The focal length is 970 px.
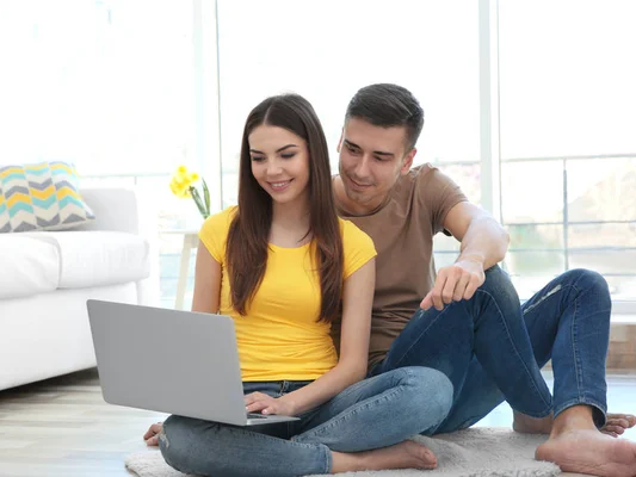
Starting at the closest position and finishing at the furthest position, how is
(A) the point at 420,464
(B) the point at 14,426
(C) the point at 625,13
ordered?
(A) the point at 420,464 → (B) the point at 14,426 → (C) the point at 625,13

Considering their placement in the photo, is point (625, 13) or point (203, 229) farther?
point (625, 13)

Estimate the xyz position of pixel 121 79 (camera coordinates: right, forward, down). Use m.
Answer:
(-1.07, 5.25, -0.86)

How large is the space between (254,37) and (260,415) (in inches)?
139

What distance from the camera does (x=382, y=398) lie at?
6.06ft

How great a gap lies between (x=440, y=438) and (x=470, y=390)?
17cm

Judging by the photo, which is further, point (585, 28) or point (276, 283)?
point (585, 28)

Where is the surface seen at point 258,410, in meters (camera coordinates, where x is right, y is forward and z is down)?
(-0.11, 1.77, 0.31)

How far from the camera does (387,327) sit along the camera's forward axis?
218 centimetres

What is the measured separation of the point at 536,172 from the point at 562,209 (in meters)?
0.21

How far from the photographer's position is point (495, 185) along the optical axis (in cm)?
431

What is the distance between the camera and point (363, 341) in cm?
196

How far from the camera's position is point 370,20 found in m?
4.72

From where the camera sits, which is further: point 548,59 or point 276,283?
point 548,59

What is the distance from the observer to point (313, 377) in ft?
6.40

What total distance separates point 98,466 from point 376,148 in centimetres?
94

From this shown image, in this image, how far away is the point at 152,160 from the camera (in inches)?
208

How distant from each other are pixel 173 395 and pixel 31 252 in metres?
1.59

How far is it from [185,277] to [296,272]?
237 cm

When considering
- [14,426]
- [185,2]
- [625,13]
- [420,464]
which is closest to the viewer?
[420,464]

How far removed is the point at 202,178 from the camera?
4620mm

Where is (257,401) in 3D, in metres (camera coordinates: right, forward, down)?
(-0.11, 1.79, 0.30)

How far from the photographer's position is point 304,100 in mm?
2032
